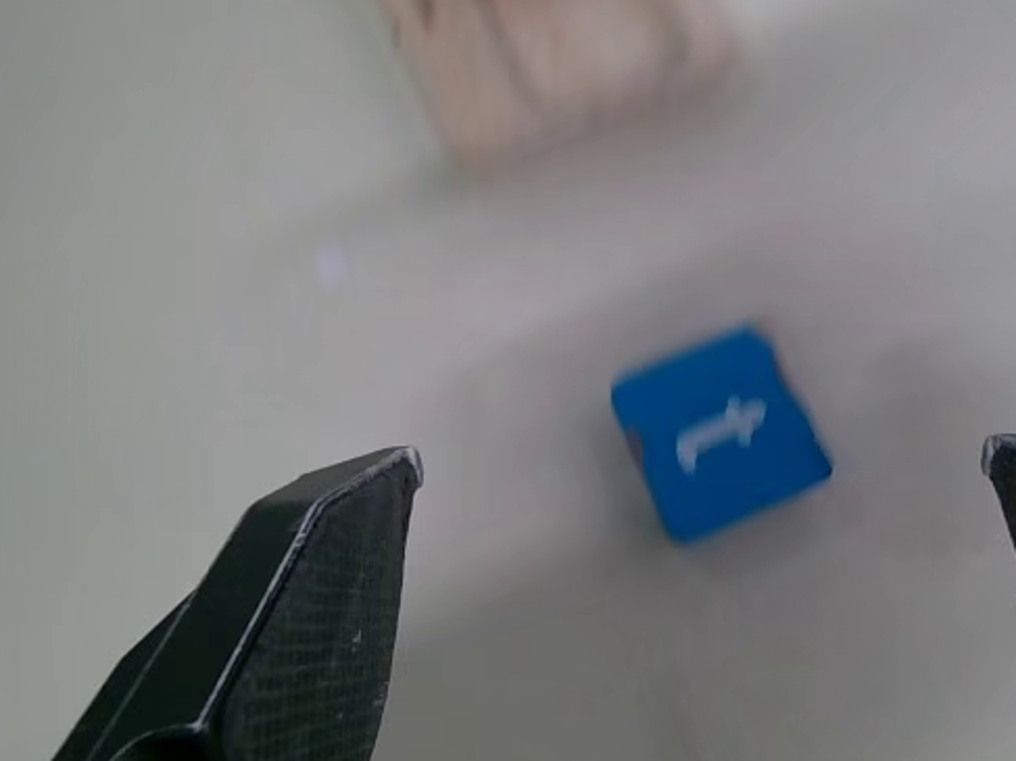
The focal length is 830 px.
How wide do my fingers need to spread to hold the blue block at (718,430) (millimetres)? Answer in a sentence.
The blue block at (718,430) is roughly 29mm across.
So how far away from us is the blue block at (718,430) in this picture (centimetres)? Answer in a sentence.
The blue block at (718,430) is at a depth of 14.3cm.
